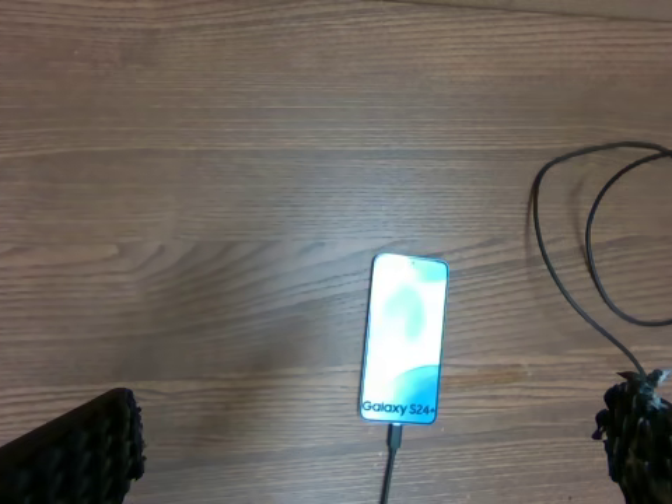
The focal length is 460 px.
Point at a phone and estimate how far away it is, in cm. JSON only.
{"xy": [408, 293], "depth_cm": 44.5}
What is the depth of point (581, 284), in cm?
48.6
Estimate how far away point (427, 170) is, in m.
0.471
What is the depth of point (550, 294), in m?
0.479
